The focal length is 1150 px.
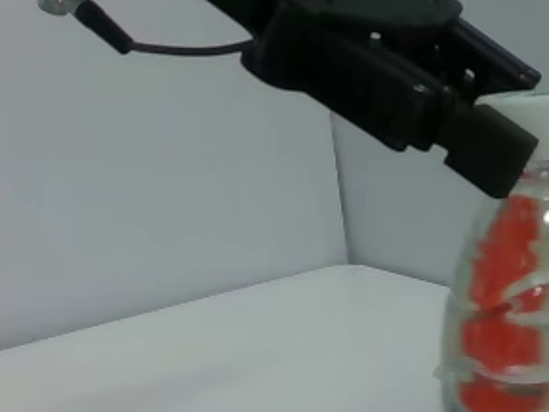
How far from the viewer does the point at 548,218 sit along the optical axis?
0.33 metres

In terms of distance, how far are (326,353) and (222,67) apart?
0.29m

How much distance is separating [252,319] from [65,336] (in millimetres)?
143

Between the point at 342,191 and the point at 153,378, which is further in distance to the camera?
the point at 342,191

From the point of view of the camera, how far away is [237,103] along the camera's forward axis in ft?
3.12

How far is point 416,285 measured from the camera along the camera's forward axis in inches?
35.27

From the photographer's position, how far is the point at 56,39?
0.88 metres

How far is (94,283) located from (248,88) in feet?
0.66

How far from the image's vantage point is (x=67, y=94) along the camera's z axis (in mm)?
888

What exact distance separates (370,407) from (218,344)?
18.7 cm

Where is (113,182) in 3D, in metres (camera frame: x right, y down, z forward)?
(-0.125, -0.019, 0.911)

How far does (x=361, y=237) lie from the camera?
38.83 inches

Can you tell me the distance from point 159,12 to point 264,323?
0.855 ft

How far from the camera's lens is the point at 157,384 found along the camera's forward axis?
2.436ft

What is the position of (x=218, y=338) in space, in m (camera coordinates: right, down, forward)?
(-0.039, 0.093, 0.826)

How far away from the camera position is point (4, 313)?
884 mm

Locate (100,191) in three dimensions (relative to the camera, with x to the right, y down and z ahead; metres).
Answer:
(-0.135, -0.012, 0.907)

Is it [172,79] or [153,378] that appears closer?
[153,378]

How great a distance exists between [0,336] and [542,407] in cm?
62.3

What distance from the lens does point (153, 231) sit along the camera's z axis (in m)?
0.93
